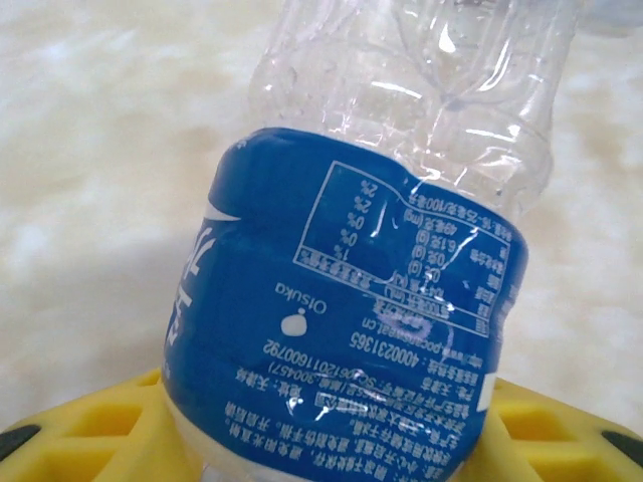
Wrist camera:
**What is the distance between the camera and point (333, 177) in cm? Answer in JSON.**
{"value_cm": 6.3}

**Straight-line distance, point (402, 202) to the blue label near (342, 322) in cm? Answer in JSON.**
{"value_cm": 2.2}

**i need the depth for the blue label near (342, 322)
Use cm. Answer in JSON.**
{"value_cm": 6.2}

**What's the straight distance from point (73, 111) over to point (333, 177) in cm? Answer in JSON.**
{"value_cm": 15.0}

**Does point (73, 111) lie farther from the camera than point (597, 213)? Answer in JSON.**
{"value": false}

